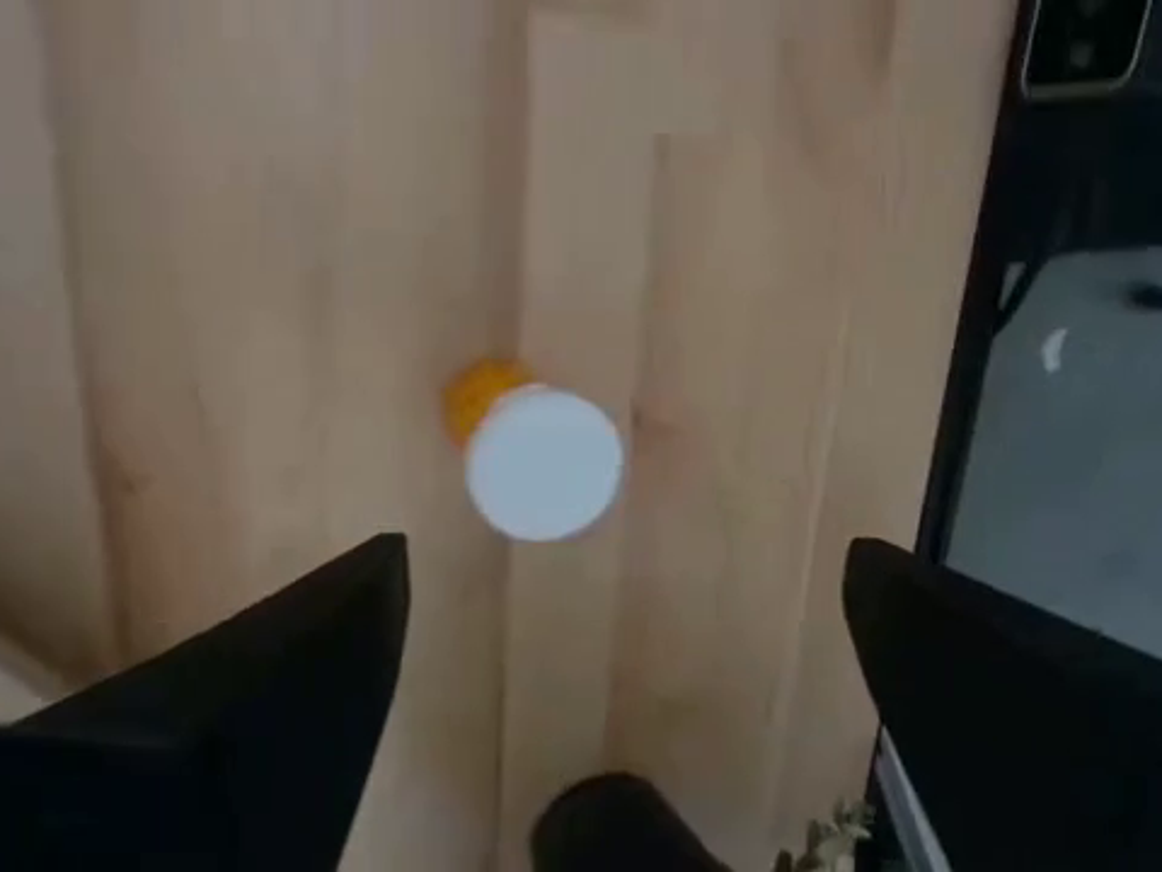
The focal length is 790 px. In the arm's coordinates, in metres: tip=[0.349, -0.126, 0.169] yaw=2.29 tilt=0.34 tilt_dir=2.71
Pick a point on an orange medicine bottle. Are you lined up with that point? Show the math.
Orange medicine bottle: at (536, 456)
Where the gripper would land: (483, 428)
Gap right in the picture ≈ 0.015 m
Gap up in the picture ≈ -0.009 m
Picture right, in the arm's axes = (cos(yaw), sin(yaw)) = (cos(2.29), sin(2.29)) = (-0.659, 0.752)
Picture up, in the arm's axes = (-sin(yaw), cos(yaw)) = (-0.752, -0.659)
Move = gap right · picture right + gap up · picture up = 0.015 · (-0.659, 0.752) + (-0.009) · (-0.752, -0.659) = (-0.003, 0.017) m
Target = tip + move = (0.349, -0.126) + (-0.003, 0.017) = (0.346, -0.109) m
Length of the move = √((-0.003)² + 0.017²) = 0.017 m
Lined up (within 0.02 m)? 0.017 < 0.02, so yes
